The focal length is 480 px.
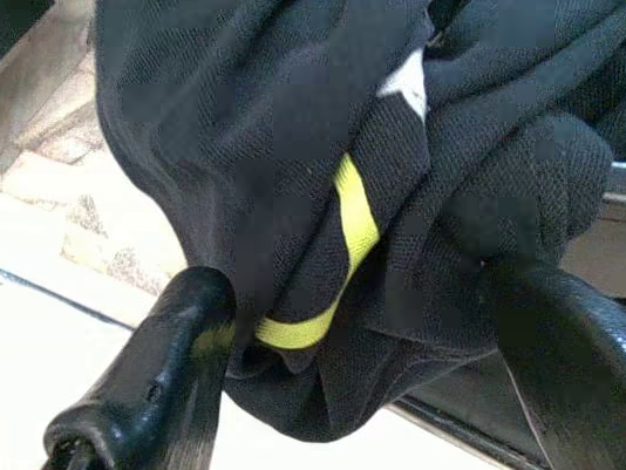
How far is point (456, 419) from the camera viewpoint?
0.362 metres

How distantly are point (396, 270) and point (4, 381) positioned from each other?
1066mm

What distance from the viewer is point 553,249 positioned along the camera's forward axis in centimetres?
9.4

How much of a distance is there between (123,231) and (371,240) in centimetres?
100.6

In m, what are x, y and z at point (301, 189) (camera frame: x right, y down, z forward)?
(-0.002, -0.008, 0.088)

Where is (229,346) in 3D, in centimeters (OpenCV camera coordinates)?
(-1.6, 2.1, 8.8)

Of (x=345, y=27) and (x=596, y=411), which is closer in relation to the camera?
(x=596, y=411)

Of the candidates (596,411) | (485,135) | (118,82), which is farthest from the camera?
(118,82)

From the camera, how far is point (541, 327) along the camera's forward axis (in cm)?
8.0

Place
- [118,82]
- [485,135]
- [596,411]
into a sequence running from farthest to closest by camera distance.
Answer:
[118,82], [485,135], [596,411]

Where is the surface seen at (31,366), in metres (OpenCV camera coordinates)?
(-0.551, 0.257, 0.913)

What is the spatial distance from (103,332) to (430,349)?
0.915m

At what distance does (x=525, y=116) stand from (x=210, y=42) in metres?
0.064

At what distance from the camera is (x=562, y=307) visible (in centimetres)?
7.4

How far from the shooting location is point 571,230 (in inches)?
3.67

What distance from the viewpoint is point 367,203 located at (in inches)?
3.43

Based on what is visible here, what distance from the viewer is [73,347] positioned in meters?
0.906

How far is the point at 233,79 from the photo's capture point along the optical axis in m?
0.095

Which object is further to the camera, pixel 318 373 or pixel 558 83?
pixel 318 373

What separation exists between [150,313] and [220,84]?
0.154 feet

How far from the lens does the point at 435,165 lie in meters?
0.087

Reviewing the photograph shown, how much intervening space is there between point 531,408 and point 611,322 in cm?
2.7
